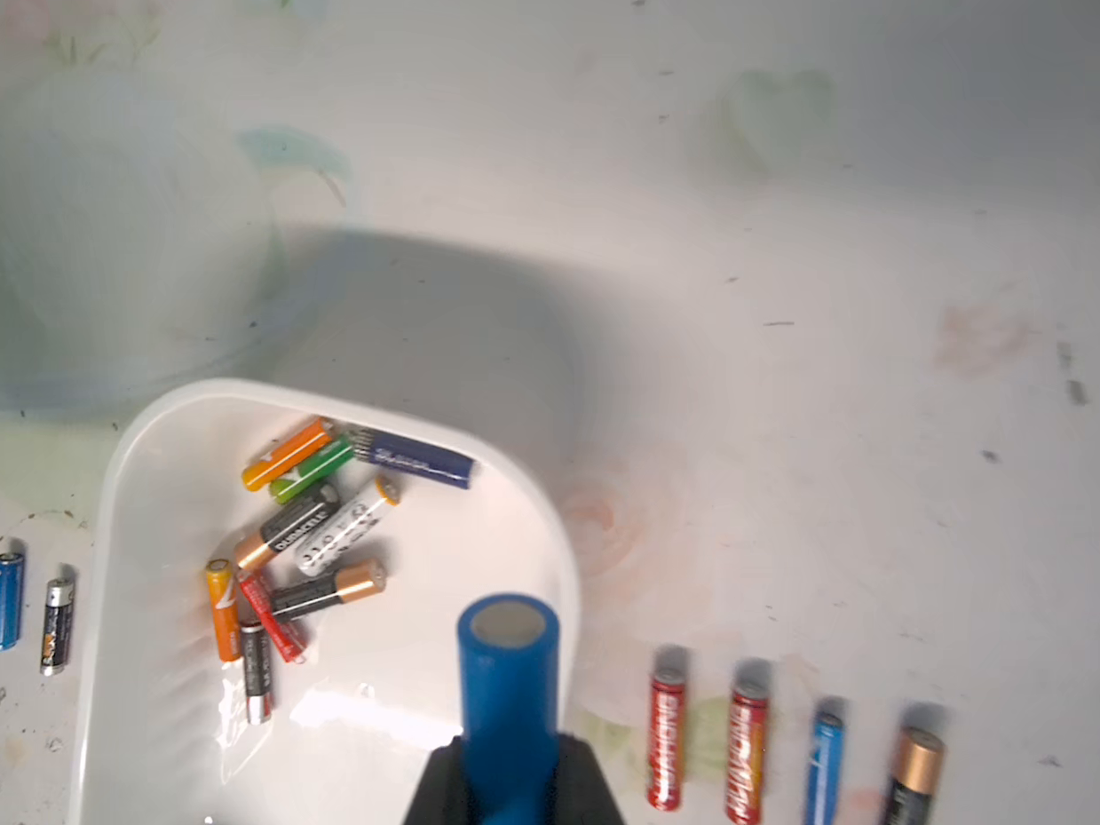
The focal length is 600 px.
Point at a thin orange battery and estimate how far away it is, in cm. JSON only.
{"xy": [307, 440], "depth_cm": 24.7}
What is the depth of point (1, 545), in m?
0.298
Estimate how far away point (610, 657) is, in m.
0.241
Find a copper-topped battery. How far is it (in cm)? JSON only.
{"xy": [917, 763], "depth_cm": 21.2}
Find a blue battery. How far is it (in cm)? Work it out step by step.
Pixel: (11, 563)
Edge pixels: (3, 650), (10, 552)
Size in the image = sqrt((10 - 3)^2 + (650 - 552)^2) = 98 px
Real size: about 4.7 cm
Distance from the camera = focal length * real size / size in the image = 600 * 4.7 / 98 = 28.8 cm
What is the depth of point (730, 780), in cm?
22.7
